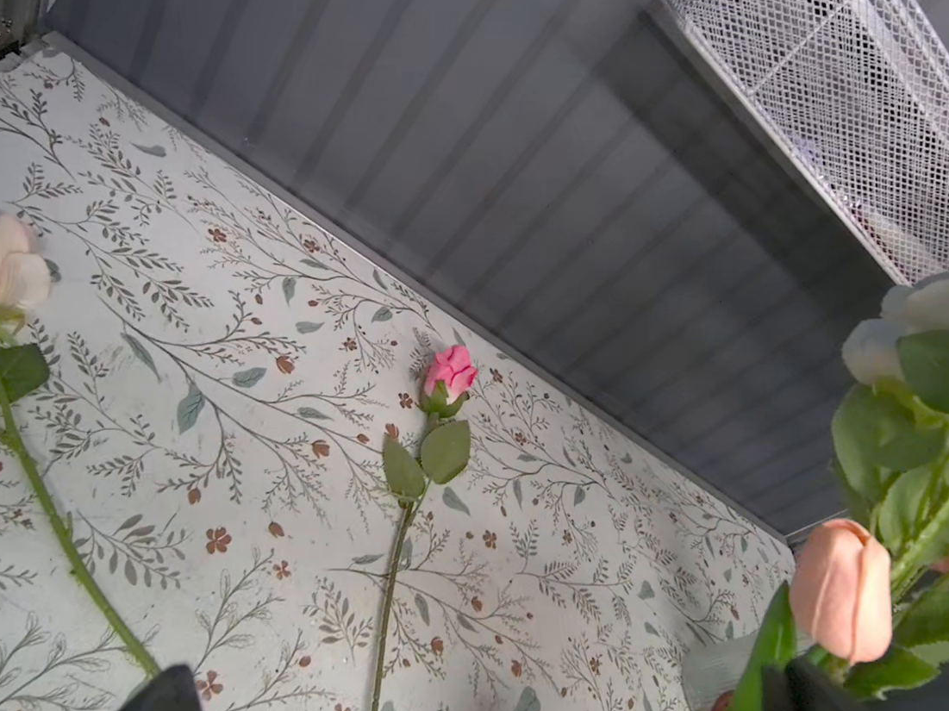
find the forward offset of the long green stem at (10, 436) from the fingertips along the gripper's axis
Roughly is fine. Spell it out.

eight inches

sideways offset the pink rose at (843, 565) vs gripper
Roughly is fine. Spell it out.

right by five inches

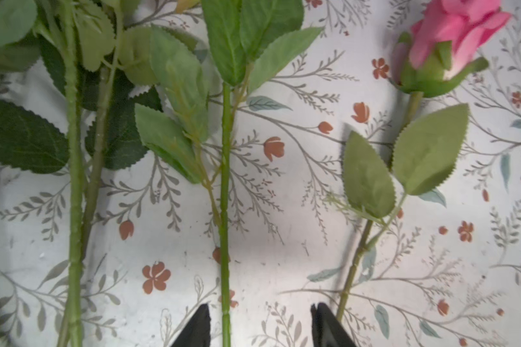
find the forward offset of the pink fabric rose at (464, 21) from the fingertips along the gripper's axis
Roughly is fine. Spell it out.

four inches

sideways offset the pink fabric rose vs gripper
Roughly is fine. Spell it out.

right by five inches

